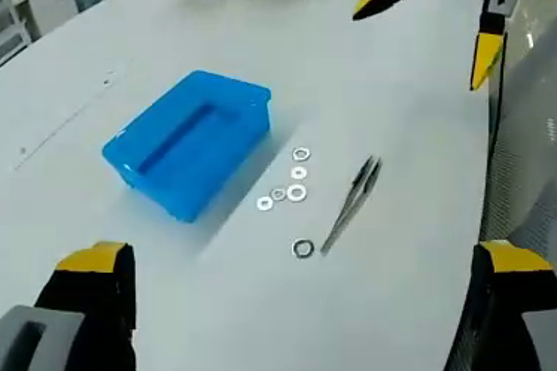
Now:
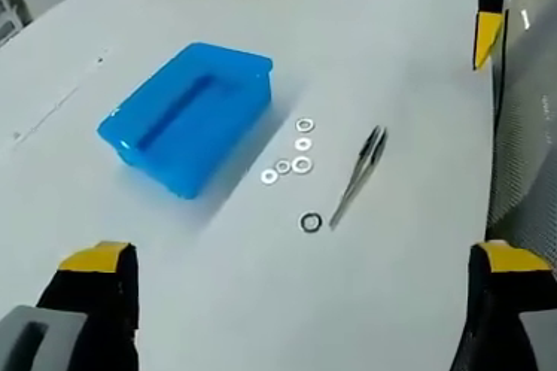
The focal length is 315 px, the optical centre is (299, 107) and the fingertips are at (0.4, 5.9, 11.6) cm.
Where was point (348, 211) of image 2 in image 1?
[340, 238]
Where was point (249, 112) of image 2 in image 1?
[247, 140]
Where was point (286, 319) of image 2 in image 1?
[277, 340]
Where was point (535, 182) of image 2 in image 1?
[527, 214]
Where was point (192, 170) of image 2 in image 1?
[191, 195]
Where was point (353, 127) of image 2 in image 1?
[348, 157]
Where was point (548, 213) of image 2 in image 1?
[539, 242]
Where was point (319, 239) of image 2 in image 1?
[311, 264]
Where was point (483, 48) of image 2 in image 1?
[481, 69]
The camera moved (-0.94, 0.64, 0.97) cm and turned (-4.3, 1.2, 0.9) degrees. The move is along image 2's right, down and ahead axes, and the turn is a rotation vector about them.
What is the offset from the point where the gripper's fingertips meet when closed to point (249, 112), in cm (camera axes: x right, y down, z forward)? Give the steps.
In image 1: (247, 140)
Lens distortion: small
With the camera's turn undone = (247, 140) rotated by (4.3, -1.2, -0.9) degrees = (241, 117)
Disparity in x = 241 − 249 = -8 px, too small to triangulate
Depth by eye ≈ 32.1 cm
Right of the camera = (x − centre x) × depth / focal length = (249 − 299) × 32.1 / 315 = -5.1 cm
Down from the camera = (y − centre y) × depth / focal length = (112 − 107) × 32.1 / 315 = 0.5 cm
Offset = (right, down, depth) − fingertips = (-5.1, 0.5, 32.1) − (0.4, 5.9, 11.6) = (-5.5, -5.4, 20.5) cm
Between the fingers? no
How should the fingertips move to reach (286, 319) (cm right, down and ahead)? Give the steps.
In image 1: (277, 340)
Lens distortion: too large to triangulate
Depth by eye ≈ 19.0 cm
Right of the camera ≈ -1.0 cm
Down from the camera ≈ 15.3 cm
Offset = (right, down, depth) − fingertips = (-1.0, 15.3, 19.0) − (0.4, 5.9, 11.6) = (-1.4, 9.4, 7.4) cm
Between the fingers? no
